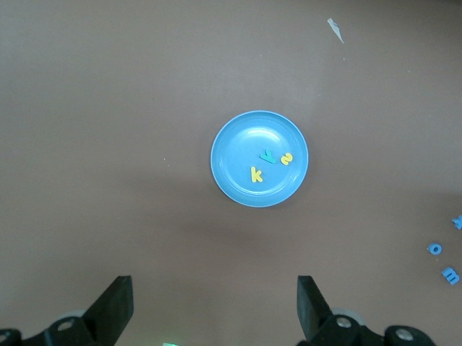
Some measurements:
<question>Width across the blue plate, please.</question>
<answer>19.7 cm</answer>
<question>Estimate how far from the lens the blue plate is.</question>
<answer>58.4 cm</answer>
